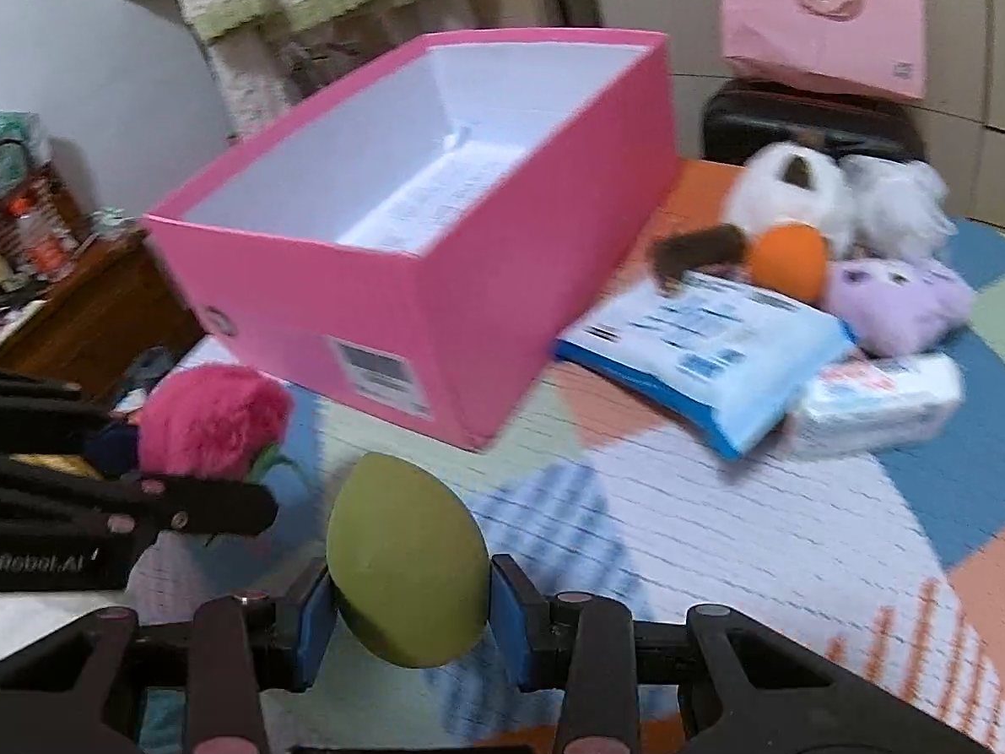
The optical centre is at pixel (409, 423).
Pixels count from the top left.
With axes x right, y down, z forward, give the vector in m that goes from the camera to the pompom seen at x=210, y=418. -0.063, -0.005, 0.193
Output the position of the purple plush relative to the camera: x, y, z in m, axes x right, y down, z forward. 0.216, -0.056, 0.211
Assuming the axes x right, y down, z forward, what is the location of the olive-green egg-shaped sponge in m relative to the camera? 0.000, 0.025, 0.128
